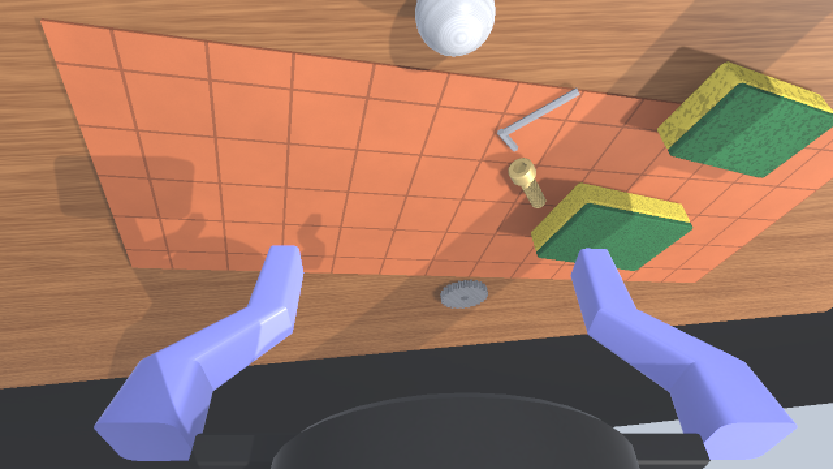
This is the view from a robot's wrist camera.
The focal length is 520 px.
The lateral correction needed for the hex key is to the right.
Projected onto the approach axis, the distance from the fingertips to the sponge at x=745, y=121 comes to eight inches.
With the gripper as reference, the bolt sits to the right.
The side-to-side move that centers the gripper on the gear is two inches to the right.
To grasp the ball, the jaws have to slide right.
